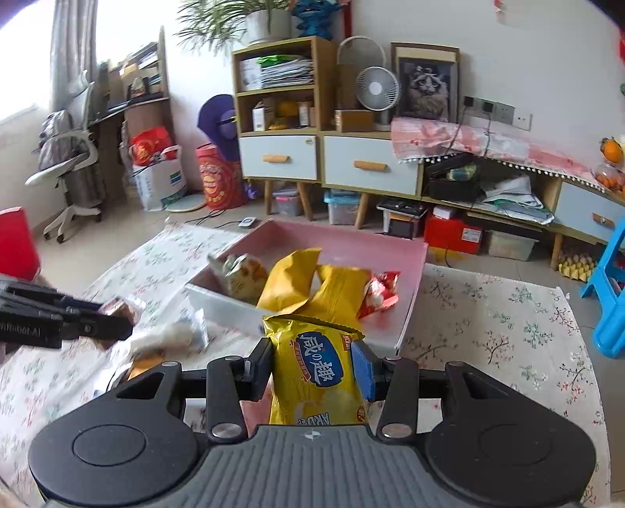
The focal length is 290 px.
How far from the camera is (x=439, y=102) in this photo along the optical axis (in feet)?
3.190

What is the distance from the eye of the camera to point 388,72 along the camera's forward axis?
87.4 centimetres

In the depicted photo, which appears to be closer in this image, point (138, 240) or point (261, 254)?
point (261, 254)

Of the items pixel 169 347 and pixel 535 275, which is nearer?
pixel 169 347

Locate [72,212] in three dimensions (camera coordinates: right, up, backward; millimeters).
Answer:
(-1751, 460, -1517)

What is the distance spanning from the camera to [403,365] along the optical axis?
90mm

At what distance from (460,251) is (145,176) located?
1707 mm

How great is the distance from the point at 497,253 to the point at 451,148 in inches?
18.22

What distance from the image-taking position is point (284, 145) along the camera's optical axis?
1.099m

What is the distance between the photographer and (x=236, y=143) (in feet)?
4.164

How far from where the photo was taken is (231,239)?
510 mm

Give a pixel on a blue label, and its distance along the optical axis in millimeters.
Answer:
(318, 375), 116 millimeters

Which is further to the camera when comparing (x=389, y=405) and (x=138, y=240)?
(x=138, y=240)

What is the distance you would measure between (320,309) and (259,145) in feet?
3.498

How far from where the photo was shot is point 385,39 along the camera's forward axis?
35.66 inches

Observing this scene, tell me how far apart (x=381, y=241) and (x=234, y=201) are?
123.5cm

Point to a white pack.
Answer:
(168, 336)

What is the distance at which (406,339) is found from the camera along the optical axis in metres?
0.302

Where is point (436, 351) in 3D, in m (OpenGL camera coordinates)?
(0.131, -0.081, -0.284)
